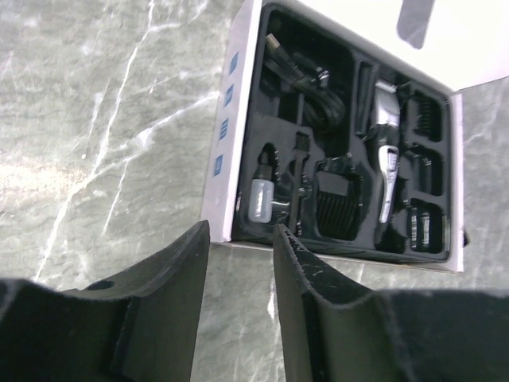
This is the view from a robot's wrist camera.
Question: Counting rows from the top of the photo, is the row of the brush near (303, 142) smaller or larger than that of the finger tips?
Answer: Smaller

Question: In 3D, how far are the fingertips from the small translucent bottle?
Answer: 88 mm

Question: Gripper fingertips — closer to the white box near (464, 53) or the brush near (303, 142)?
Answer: The brush

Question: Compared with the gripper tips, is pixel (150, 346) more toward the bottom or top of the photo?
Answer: Bottom

